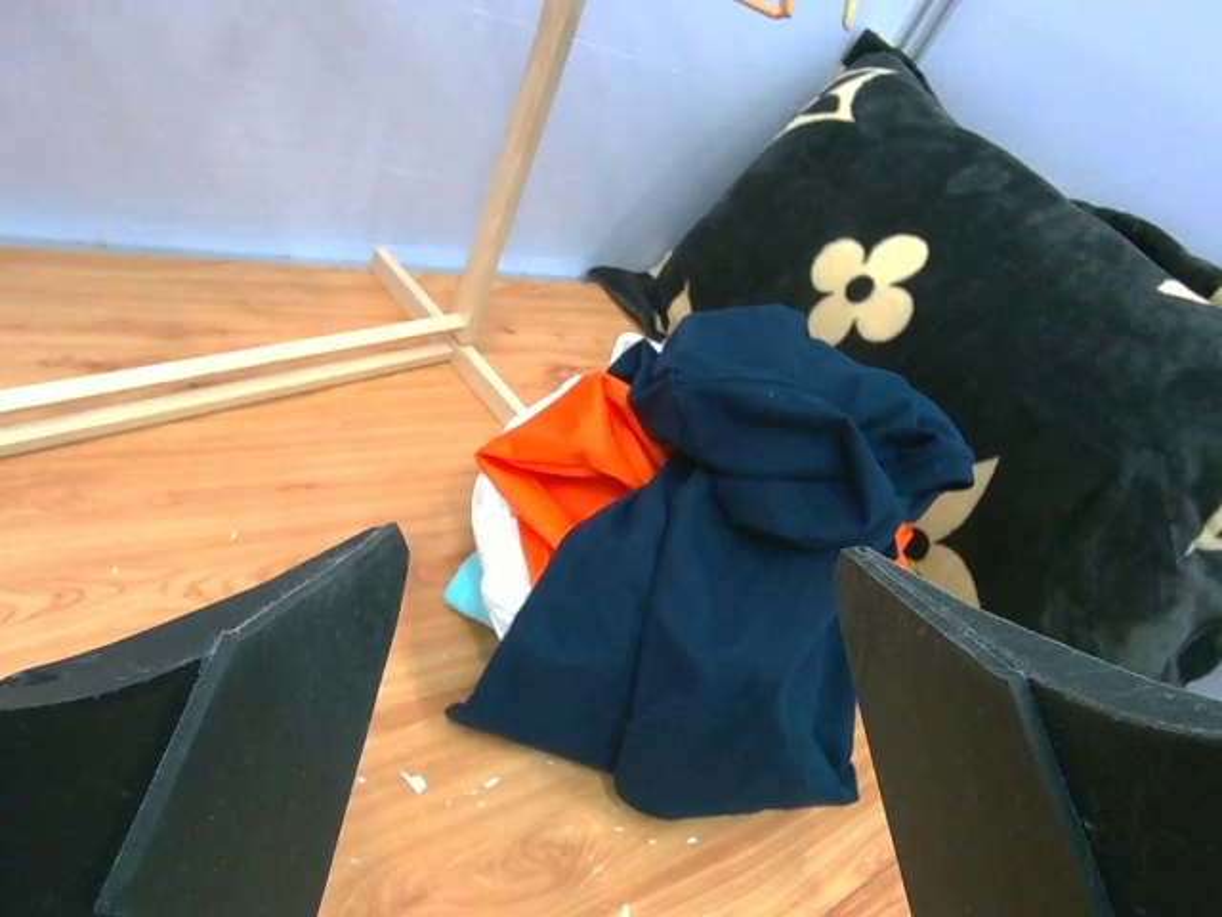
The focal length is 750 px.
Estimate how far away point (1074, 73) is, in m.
0.732
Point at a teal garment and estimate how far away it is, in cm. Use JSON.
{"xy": [464, 597], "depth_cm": 46.3}
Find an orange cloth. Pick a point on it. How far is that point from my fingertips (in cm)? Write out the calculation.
Where the fingertips would meet: at (618, 558), depth: about 14.9 cm
Orange cloth: at (583, 453), depth: about 41.9 cm
Ahead = object depth - fingertip depth = 41.9 - 14.9 = 27.0 cm
Right of the fingertips: about -2.1 cm
Down from the fingertips: about -2.5 cm
Distance = sqrt(ahead^2 + right^2 + down^2) = sqrt(27.0^2 + (-2.1)^2 + (-2.5)^2) = 27.2 cm
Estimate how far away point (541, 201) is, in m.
0.790
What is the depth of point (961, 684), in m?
0.095
